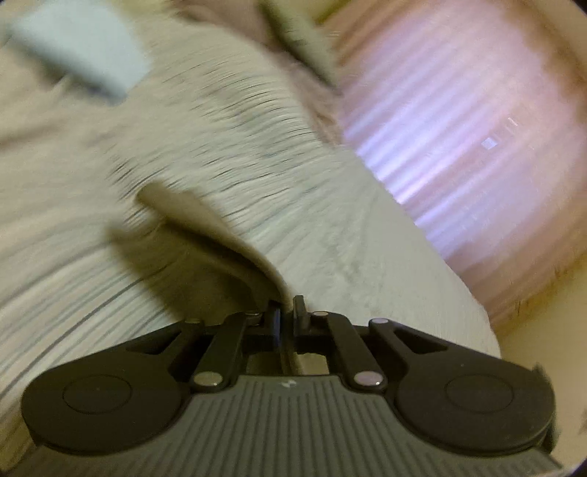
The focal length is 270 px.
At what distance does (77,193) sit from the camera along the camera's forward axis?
0.135 metres

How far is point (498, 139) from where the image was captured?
1.369 metres

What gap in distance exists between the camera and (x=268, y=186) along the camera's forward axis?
1.158ft

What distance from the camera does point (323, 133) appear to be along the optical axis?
862 millimetres

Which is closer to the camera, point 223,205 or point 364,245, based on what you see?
point 223,205

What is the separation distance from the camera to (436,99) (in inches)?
57.30

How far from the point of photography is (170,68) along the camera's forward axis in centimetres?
37.9

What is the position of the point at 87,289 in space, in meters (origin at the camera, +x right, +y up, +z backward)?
(-0.107, -0.029, -0.109)

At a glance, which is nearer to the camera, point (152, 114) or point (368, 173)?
point (152, 114)

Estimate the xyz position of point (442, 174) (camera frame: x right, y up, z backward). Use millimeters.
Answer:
(1050, 410, -1642)

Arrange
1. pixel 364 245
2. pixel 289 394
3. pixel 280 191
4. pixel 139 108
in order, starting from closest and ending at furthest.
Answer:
pixel 289 394 → pixel 139 108 → pixel 280 191 → pixel 364 245

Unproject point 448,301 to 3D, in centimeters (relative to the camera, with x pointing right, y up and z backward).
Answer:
(55.8, -24.0, -82.5)

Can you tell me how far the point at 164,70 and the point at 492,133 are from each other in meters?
1.922

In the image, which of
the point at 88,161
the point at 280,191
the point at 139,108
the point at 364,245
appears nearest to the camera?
the point at 88,161

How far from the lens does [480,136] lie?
4.664 ft

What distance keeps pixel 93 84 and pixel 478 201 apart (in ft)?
6.875

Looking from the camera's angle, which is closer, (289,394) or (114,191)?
(289,394)

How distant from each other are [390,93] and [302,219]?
1.635 m

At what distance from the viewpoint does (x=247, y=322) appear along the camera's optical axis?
97mm

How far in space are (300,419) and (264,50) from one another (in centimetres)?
87.4

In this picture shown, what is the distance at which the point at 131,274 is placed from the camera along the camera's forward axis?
14.0 cm

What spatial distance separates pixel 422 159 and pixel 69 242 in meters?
1.925

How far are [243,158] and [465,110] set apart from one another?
1.770 metres
